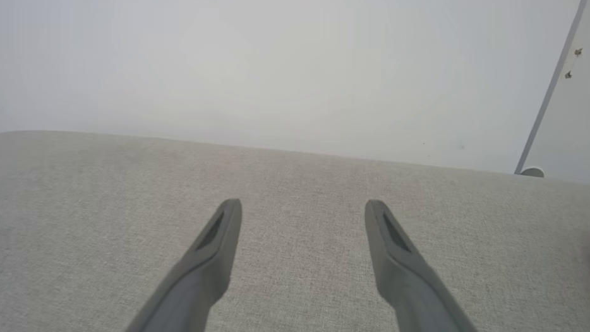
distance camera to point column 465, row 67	0.511 meters.
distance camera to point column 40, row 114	0.726 meters.
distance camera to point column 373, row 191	0.338 meters.
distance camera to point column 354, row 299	0.219 meters.
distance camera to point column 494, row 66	0.501 meters.
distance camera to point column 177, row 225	0.302 meters.
